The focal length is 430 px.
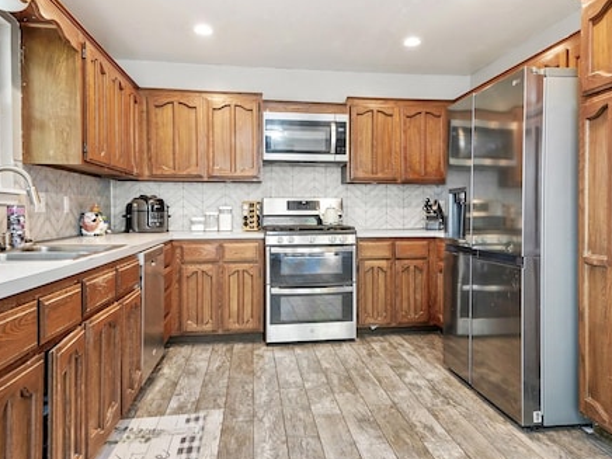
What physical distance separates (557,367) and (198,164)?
10.5ft

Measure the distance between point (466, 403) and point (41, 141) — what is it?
3.01 meters

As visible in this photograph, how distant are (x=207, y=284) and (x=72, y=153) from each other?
155 centimetres

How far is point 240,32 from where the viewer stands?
11.1 ft

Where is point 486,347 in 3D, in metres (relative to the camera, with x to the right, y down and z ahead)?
(1.07, 0.70, 2.54)

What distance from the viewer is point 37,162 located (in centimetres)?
268

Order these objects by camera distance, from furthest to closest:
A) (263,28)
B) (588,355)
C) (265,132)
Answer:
(265,132) > (263,28) > (588,355)

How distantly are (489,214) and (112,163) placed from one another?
2.61 metres

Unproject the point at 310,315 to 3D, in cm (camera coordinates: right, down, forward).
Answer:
(5, 74, 377)

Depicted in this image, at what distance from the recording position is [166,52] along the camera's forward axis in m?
3.86

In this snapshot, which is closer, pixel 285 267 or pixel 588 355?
pixel 588 355

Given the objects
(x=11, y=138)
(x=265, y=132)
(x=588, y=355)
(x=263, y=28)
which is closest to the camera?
(x=588, y=355)

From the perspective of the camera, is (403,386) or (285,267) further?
(285,267)

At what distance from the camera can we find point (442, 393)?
2.69m

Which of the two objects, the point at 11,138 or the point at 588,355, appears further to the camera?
the point at 11,138

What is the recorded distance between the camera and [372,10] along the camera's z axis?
9.68 ft

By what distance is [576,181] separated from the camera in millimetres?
2173

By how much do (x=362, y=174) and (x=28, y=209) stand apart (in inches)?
107

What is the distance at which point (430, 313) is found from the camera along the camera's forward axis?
4.05 m

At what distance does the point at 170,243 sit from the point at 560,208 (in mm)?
2814

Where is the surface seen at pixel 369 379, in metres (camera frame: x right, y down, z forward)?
(0.44, 1.02, 2.94)

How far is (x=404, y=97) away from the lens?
446 cm

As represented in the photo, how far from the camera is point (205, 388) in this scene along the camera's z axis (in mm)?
2830
